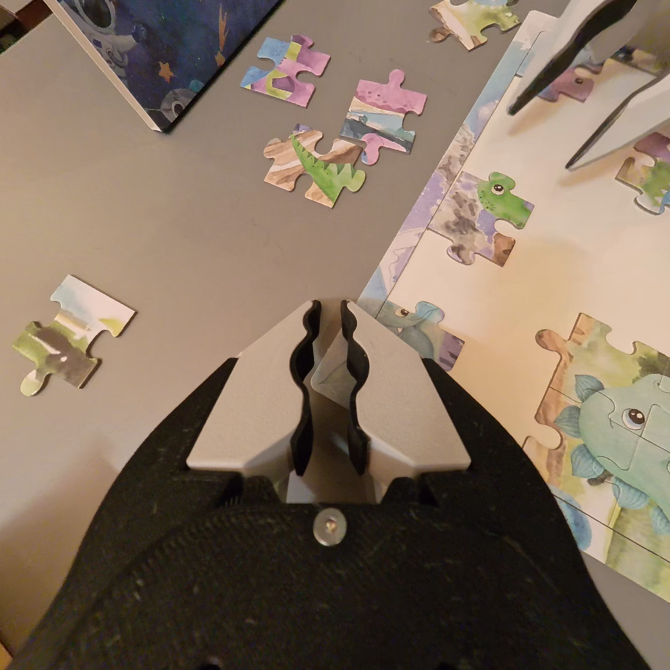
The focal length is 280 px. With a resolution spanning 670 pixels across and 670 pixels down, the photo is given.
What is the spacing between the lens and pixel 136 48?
148 millimetres

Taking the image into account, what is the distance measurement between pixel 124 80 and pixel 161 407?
0.568ft

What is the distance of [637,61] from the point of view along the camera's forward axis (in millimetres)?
188

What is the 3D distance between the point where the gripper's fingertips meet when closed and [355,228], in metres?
0.050

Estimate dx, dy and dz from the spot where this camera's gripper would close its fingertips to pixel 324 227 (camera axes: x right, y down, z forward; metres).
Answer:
(-0.006, -0.048, 0.012)

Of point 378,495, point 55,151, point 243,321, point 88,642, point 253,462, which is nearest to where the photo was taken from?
point 88,642

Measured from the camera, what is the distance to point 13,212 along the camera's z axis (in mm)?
164

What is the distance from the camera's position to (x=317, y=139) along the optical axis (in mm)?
177

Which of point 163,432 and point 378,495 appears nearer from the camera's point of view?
point 163,432

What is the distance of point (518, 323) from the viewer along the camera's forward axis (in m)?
0.151

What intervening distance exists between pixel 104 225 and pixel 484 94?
25.0 cm

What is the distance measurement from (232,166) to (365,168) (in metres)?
0.082

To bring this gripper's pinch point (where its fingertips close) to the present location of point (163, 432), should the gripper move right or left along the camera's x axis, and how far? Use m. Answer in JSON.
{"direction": "left", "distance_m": 0.043}

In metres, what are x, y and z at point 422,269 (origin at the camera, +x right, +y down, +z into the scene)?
(0.049, -0.037, 0.158)

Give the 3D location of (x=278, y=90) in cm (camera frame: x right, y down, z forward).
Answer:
(-3.7, -16.0, 18.4)

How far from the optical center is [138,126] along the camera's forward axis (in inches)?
7.00

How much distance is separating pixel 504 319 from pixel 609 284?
0.063m

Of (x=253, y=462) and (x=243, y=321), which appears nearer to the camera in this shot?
(x=253, y=462)

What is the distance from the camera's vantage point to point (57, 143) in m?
0.174

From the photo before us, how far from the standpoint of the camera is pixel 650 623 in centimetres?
12.2

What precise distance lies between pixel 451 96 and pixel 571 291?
146mm

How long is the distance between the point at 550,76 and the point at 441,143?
55 mm

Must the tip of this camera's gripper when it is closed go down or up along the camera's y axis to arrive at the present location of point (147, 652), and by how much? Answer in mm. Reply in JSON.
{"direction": "down", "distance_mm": 57}

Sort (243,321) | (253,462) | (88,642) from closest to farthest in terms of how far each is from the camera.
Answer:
(88,642)
(253,462)
(243,321)

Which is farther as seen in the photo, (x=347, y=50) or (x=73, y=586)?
(x=347, y=50)

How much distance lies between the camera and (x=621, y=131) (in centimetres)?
12.3

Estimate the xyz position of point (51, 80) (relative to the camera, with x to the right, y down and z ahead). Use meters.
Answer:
(-0.186, -0.167, 0.185)
